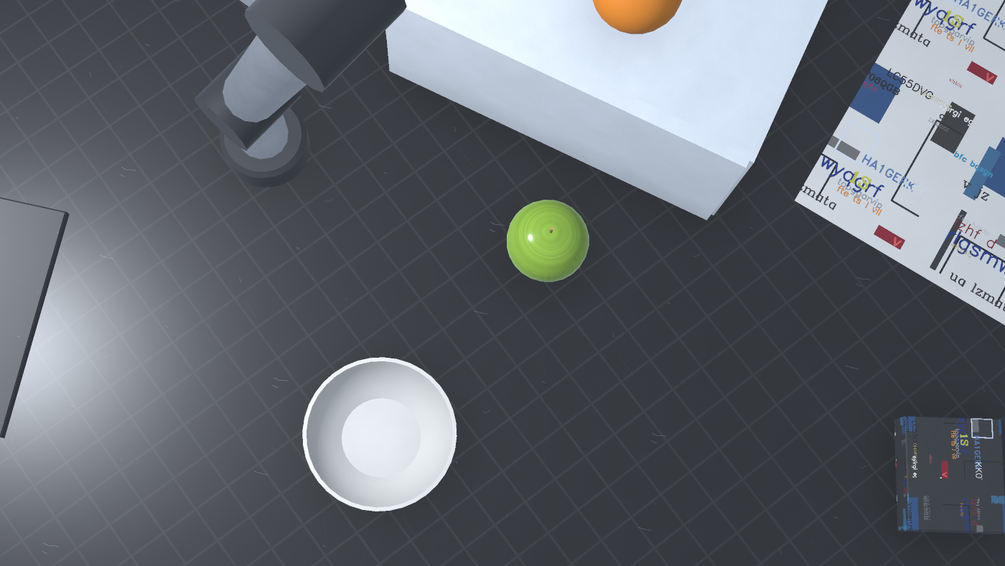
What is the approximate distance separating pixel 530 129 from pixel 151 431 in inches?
15.16

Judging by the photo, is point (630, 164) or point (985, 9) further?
point (985, 9)

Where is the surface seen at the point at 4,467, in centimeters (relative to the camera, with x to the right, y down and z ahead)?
(-38.6, 14.3, 109.5)

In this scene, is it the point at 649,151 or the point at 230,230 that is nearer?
the point at 649,151

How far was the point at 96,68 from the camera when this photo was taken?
1164 mm

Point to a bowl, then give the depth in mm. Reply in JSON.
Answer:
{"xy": [379, 434], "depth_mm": 1110}

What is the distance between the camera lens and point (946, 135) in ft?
3.893

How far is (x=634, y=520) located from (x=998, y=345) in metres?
0.333

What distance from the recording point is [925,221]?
1.170 metres

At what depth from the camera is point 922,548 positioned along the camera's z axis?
3.658ft

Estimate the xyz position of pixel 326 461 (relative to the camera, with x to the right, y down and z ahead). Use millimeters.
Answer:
(-135, 138, 1090)

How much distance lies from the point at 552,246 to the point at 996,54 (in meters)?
0.432

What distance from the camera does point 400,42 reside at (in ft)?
3.601

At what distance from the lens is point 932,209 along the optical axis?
1.173 meters

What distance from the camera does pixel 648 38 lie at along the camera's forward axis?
1032 millimetres

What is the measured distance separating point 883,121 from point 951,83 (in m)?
0.069

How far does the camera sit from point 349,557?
109.3cm
